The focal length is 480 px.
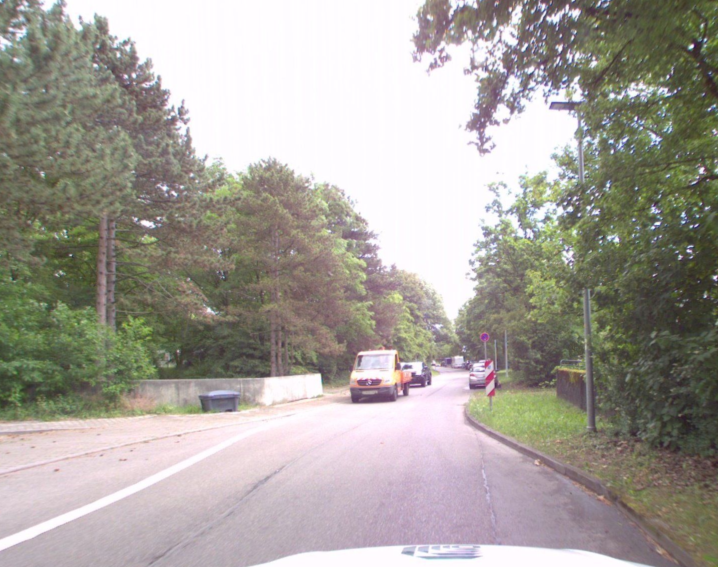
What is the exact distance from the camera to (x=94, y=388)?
54.1 feet

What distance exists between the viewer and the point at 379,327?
3858 centimetres

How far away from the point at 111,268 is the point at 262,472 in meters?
21.6

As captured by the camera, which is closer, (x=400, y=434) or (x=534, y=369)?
(x=400, y=434)

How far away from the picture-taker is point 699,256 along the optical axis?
5.38 metres

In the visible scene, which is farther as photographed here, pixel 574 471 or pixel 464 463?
pixel 464 463

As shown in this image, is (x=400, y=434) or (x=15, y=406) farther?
(x=15, y=406)

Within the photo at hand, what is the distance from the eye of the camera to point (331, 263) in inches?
1017

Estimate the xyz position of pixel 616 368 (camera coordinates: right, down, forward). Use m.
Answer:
(4.43, 1.41, 7.65)

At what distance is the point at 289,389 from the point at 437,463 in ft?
44.3

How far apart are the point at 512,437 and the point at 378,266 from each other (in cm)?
2949

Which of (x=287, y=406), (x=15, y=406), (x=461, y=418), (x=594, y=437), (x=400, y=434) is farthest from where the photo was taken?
(x=287, y=406)

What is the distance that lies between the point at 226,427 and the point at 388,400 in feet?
31.1

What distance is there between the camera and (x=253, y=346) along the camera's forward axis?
2956cm

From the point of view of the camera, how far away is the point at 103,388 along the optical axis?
16529mm

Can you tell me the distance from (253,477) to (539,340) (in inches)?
716

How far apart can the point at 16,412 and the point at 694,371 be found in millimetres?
16030

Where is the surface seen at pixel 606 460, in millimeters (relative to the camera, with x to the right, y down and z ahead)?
(3432, 2395, 6024)

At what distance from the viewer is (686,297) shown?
19.3ft

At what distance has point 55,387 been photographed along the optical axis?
15541 millimetres

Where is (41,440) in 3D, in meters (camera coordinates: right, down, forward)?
(-6.89, 3.51, 11.52)

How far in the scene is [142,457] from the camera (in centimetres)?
892

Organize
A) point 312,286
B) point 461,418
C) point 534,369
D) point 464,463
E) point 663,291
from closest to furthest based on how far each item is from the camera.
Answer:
point 663,291
point 464,463
point 461,418
point 534,369
point 312,286
